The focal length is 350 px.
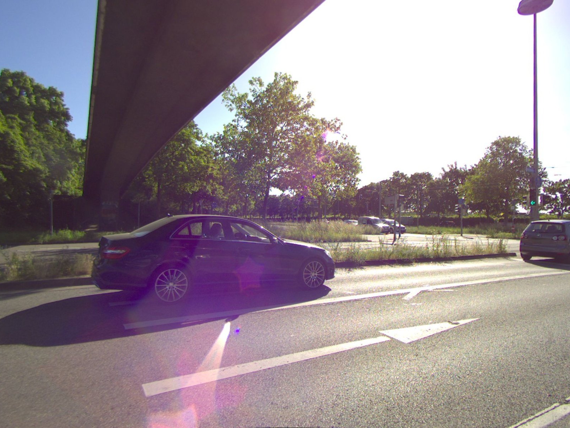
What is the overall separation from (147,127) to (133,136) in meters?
2.00

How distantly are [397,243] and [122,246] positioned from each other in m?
10.3

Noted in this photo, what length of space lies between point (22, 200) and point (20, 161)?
561cm

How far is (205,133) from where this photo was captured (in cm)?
2449

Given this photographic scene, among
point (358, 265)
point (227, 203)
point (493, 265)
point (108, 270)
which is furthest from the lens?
point (227, 203)

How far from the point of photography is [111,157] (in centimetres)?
2263

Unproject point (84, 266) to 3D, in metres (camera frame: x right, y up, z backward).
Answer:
(-3.05, -0.76, -5.38)

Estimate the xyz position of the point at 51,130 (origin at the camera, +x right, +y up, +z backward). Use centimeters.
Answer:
(-2757, 945, -4186)

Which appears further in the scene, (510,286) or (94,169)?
(94,169)

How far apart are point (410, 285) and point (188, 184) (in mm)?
31410

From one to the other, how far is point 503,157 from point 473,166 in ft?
20.8

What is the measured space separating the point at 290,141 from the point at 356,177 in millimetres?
15981

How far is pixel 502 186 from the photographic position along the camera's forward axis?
51.5 m

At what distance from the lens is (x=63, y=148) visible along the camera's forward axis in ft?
135

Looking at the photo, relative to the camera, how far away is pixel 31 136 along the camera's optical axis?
29.6 metres

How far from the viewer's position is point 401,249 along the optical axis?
12.1 meters

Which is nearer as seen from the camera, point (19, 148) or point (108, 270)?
point (108, 270)

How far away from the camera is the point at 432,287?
7122mm

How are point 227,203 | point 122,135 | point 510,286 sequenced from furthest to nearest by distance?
point 227,203 > point 122,135 > point 510,286

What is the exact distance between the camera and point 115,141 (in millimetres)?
19252

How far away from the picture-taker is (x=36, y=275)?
708 cm

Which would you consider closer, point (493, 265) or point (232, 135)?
point (493, 265)

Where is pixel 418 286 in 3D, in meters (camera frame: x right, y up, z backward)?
(2.81, -1.46, -7.30)
